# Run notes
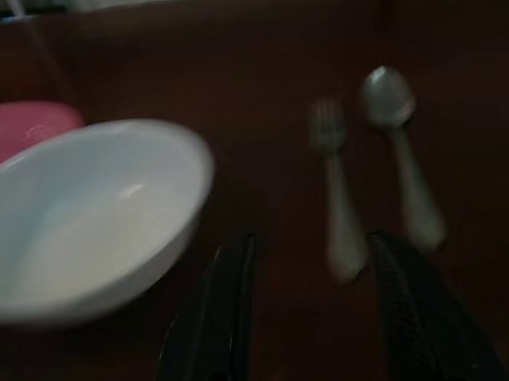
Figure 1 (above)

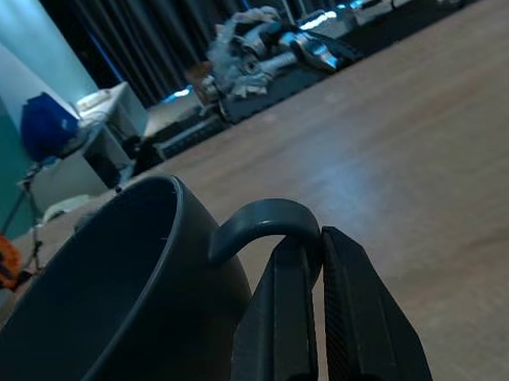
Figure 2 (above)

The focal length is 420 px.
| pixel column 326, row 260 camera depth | 9.6 cm. |
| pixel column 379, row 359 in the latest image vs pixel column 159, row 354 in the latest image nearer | Pixel column 379, row 359 in the latest image. |
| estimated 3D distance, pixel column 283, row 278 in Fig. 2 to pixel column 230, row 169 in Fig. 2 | 40.1 cm. |
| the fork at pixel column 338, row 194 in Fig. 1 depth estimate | 27.7 cm. |
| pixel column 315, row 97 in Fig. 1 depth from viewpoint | 40.0 cm. |
